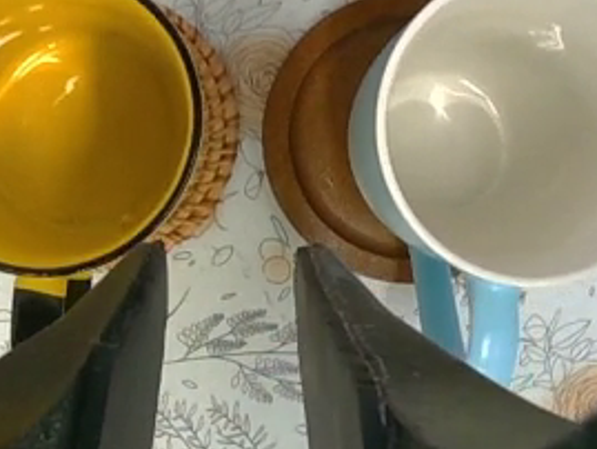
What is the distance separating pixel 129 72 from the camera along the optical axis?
1.030 feet

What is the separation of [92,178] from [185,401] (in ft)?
0.299

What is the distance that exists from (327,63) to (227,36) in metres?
0.041

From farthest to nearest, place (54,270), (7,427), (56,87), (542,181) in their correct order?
(56,87), (542,181), (54,270), (7,427)

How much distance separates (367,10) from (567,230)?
118 mm

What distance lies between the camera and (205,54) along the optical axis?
324 mm

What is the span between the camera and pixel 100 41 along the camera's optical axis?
0.304m

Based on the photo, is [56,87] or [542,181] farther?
[56,87]

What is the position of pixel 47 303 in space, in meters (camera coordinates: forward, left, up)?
(0.246, 0.072, -0.022)

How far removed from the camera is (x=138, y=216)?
307mm

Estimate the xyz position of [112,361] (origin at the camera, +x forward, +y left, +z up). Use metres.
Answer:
(0.093, 0.020, -0.014)

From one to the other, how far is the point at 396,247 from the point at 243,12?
107mm

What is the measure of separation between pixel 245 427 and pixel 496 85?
6.23 inches

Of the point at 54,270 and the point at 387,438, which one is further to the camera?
the point at 54,270

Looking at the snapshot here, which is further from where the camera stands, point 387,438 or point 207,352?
point 207,352

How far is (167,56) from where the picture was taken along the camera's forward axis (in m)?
0.248

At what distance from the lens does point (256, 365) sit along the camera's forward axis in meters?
0.335

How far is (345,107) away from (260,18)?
0.159 ft

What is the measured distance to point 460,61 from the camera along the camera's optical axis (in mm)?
310

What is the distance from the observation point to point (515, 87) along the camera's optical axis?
308 mm

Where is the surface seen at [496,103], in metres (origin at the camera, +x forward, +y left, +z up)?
(0.333, -0.074, 0.046)

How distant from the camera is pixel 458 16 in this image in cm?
24.6

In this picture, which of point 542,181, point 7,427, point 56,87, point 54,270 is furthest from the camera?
point 56,87
